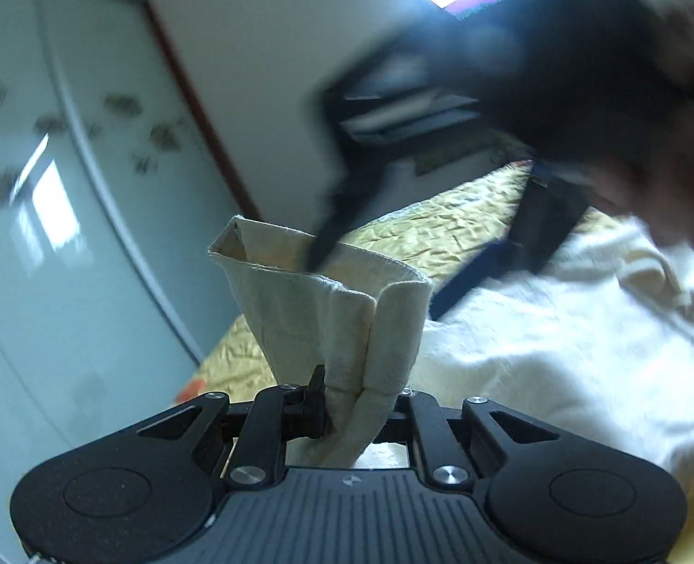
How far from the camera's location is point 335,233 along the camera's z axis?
0.130 m

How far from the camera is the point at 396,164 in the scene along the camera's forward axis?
0.369 ft

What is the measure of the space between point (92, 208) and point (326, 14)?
1205 mm

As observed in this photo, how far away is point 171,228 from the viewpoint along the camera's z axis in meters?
1.000

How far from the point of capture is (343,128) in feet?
0.355

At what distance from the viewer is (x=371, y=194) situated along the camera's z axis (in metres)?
0.119

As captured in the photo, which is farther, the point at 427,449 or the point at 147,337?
the point at 147,337

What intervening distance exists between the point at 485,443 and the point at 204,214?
129.5 cm

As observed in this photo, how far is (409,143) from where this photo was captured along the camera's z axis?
0.109 meters

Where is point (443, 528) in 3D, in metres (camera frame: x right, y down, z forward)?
(0.016, 0.041, 0.044)

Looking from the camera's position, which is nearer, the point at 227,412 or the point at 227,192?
the point at 227,412

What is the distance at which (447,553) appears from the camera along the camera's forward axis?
3.9cm

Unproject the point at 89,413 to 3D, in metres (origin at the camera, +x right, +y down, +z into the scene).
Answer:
(-0.515, 0.256, 0.503)

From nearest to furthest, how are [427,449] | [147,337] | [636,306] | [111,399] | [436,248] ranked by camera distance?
[427,449] < [636,306] < [436,248] < [111,399] < [147,337]

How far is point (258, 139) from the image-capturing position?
138.5 cm

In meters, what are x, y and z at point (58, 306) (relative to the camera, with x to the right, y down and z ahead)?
(-0.603, 0.046, 0.530)

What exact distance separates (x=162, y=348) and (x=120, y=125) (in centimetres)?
77.8

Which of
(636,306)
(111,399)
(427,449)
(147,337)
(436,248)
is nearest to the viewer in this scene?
(427,449)

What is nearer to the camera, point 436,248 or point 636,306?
point 636,306

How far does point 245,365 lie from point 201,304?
73.6 cm

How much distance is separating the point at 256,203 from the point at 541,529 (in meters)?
1.555

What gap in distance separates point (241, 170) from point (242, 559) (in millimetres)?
1565

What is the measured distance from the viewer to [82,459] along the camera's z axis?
0.163ft
